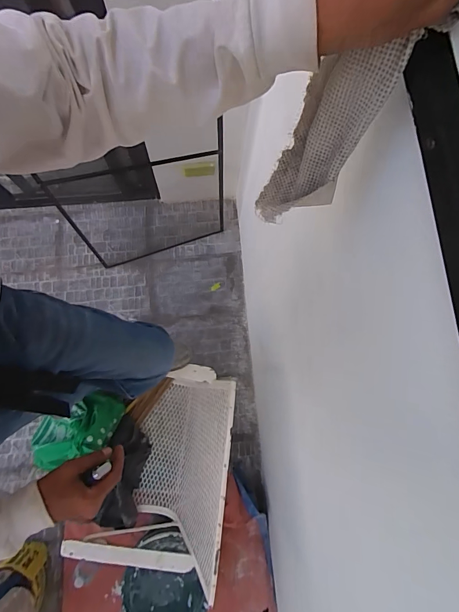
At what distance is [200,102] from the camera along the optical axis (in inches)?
11.49

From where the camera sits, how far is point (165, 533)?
1.22 m

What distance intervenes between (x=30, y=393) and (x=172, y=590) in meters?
1.02

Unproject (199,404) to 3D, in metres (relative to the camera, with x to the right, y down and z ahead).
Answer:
(-0.102, 0.333, 1.202)

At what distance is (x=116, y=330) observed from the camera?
2.093ft

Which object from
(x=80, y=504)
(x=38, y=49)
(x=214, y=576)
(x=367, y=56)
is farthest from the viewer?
(x=214, y=576)

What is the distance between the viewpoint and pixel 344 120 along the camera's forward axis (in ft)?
1.10

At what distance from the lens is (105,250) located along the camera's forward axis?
1.69 meters

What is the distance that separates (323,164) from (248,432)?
4.644ft

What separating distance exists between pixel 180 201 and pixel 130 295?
0.53 metres

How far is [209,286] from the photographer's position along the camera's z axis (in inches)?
66.64

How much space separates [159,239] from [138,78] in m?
1.49

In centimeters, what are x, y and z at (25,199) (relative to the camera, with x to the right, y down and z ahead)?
(-99.1, -52.1, 166.9)

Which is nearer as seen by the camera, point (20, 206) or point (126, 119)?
point (126, 119)

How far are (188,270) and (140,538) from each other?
43.44 inches

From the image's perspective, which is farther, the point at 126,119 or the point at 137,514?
the point at 137,514

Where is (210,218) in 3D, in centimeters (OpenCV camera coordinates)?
(-9.4, -44.6, 174.3)

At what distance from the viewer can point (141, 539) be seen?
122.9 centimetres

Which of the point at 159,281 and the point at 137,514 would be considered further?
the point at 159,281

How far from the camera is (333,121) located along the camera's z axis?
0.34 metres

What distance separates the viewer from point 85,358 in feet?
2.00

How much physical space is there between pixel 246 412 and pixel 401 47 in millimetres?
1511

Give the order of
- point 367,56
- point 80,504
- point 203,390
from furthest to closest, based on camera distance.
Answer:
point 203,390 > point 80,504 > point 367,56
